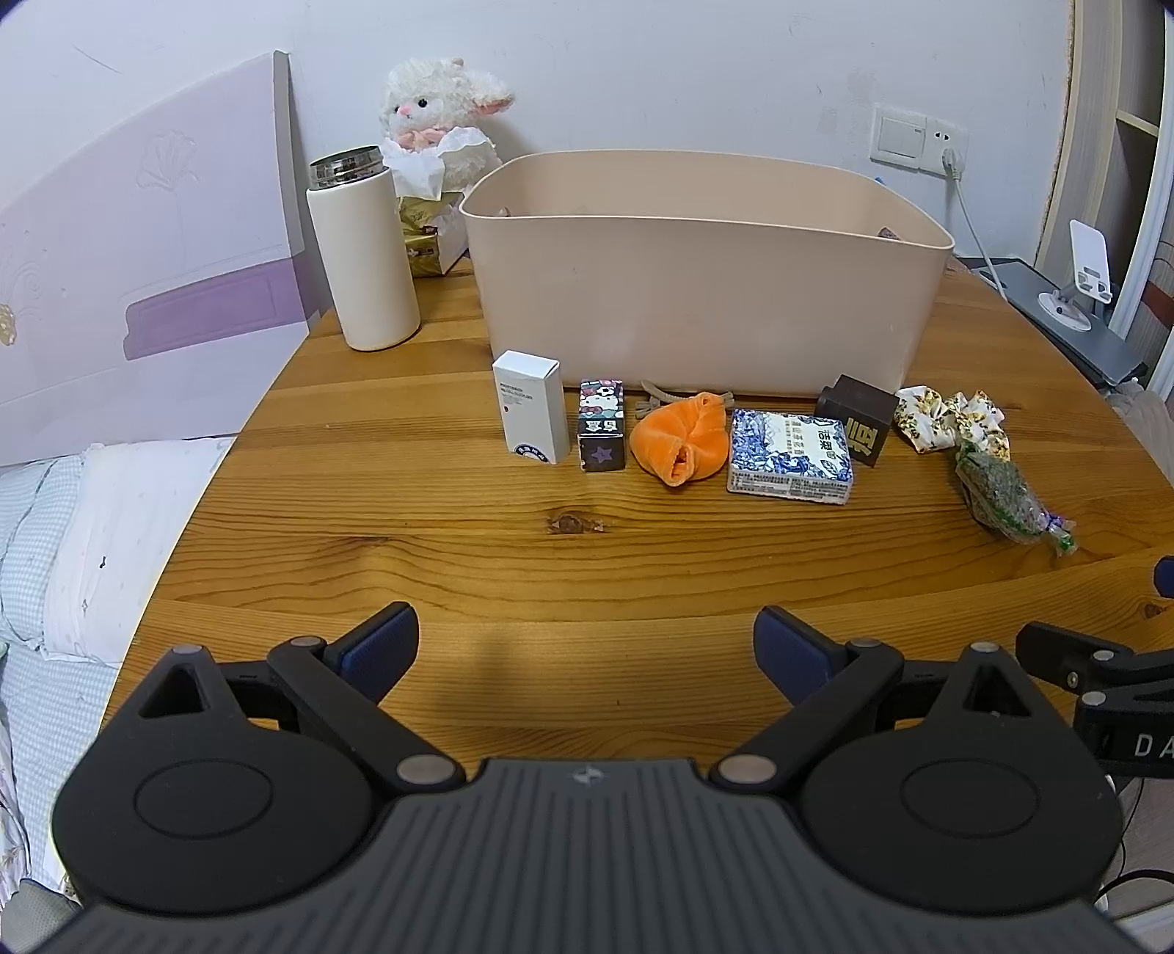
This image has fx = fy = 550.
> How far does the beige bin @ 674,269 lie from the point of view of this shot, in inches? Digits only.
10.5
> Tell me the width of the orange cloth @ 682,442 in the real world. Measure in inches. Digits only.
2.0
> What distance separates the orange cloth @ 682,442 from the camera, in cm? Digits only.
27.3
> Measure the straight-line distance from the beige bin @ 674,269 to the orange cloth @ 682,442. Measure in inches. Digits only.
3.5
